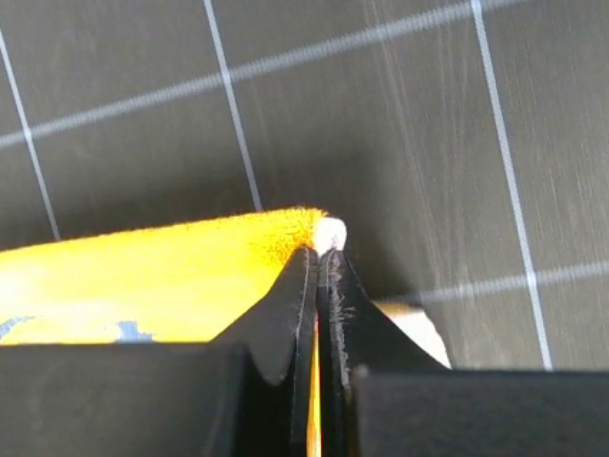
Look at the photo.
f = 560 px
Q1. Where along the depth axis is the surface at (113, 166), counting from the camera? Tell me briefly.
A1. Somewhere near 0.258 metres.

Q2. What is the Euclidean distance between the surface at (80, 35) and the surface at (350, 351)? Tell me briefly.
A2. Estimated: 0.225 metres.

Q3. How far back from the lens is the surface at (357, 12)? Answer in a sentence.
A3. Its depth is about 0.216 metres.

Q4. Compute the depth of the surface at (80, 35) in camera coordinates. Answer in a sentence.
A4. I'd estimate 0.250 metres.

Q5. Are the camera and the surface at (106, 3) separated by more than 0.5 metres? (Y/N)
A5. N.

